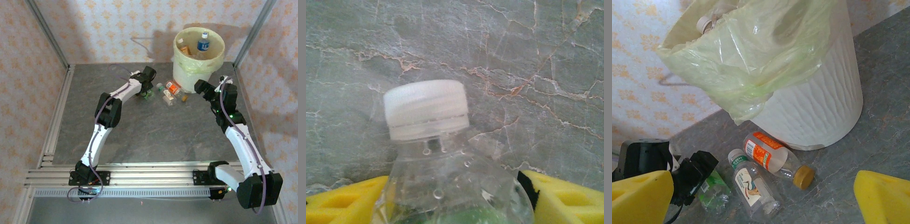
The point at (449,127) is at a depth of 0.082 m.
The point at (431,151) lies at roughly 0.083 m from the camera.
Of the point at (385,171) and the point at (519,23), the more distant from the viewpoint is the point at (519,23).
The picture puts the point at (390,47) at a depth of 0.101 m.
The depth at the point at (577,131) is 0.123 m.
